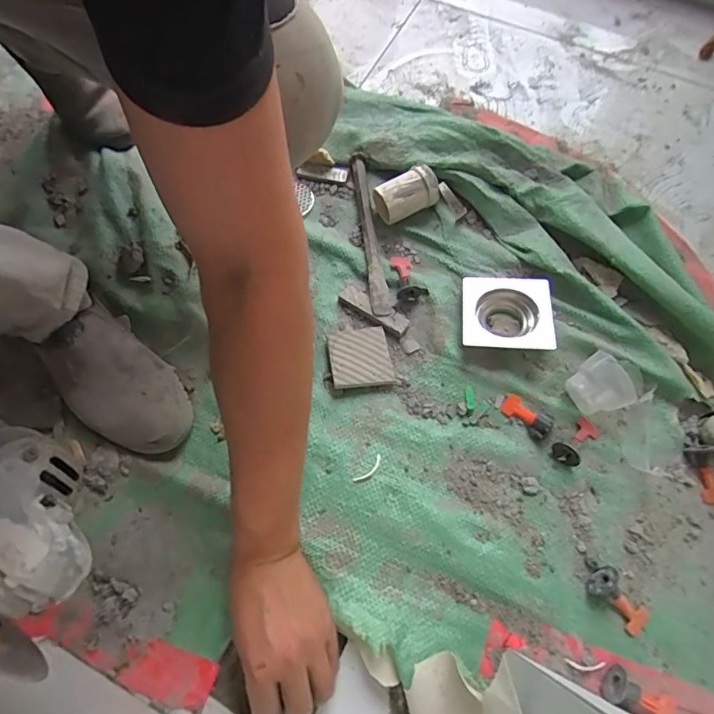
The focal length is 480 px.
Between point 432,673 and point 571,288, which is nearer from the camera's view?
point 432,673

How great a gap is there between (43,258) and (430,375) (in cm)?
41.0

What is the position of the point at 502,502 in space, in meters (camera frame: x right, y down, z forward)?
(0.152, 0.152, 0.503)

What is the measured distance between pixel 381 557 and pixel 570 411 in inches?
10.41

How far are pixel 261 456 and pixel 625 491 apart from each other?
15.20 inches

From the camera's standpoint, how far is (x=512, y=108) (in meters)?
0.73

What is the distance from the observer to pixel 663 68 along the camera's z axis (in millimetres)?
764

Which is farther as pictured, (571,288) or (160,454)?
(571,288)

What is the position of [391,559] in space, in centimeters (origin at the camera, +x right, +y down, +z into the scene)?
(3.5, 20.4, 48.3)

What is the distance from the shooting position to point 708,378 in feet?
1.76

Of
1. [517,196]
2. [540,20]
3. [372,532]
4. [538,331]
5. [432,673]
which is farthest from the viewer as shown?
[540,20]

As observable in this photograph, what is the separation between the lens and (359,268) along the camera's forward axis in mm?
609

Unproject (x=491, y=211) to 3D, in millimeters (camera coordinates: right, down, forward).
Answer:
(175, -189, 625)

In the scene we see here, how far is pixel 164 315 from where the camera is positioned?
1.905 feet

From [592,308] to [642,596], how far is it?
31.1 cm

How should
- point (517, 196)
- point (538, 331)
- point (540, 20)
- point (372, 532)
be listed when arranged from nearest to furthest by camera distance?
1. point (372, 532)
2. point (538, 331)
3. point (517, 196)
4. point (540, 20)

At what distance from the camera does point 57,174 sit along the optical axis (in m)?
0.68

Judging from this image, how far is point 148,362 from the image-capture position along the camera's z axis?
1.717 ft

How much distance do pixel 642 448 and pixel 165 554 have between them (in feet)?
1.70

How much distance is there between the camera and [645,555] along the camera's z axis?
48.3 cm

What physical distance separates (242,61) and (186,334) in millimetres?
379

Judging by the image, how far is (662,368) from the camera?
54.4 centimetres

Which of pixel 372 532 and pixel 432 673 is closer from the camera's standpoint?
pixel 432 673
